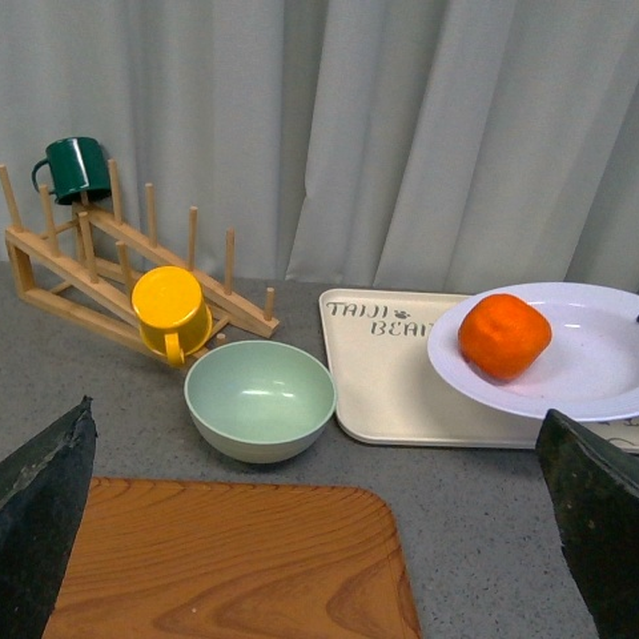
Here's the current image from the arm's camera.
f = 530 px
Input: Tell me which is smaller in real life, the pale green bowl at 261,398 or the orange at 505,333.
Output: the orange
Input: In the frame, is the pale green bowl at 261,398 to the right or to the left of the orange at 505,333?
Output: left
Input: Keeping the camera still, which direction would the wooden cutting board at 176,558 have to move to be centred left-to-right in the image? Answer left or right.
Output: right
